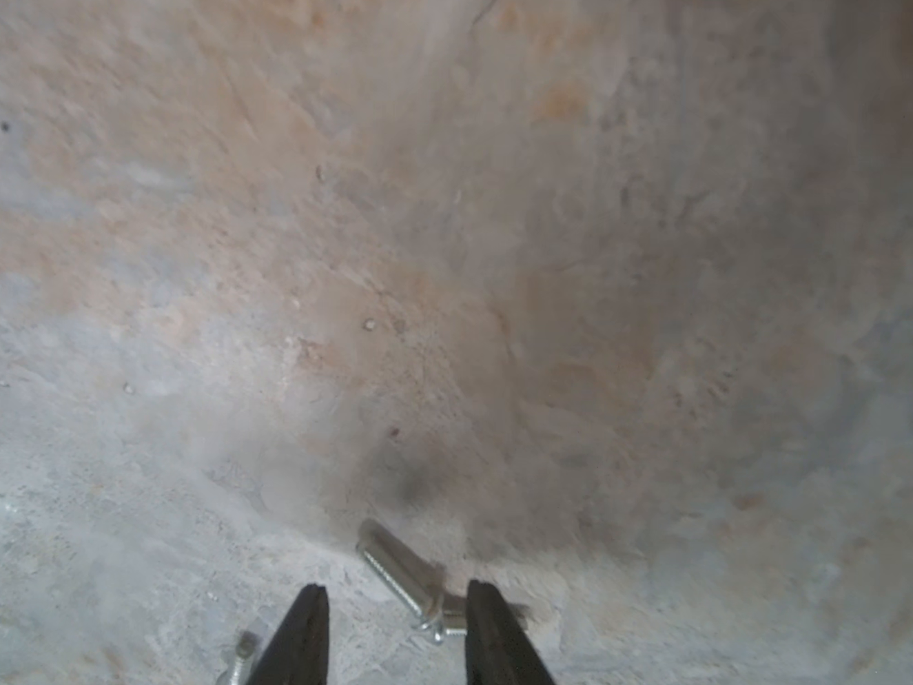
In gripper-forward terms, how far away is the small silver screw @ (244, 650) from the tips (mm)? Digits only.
13
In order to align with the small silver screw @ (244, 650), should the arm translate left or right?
left
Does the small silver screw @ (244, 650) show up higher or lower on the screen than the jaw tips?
lower
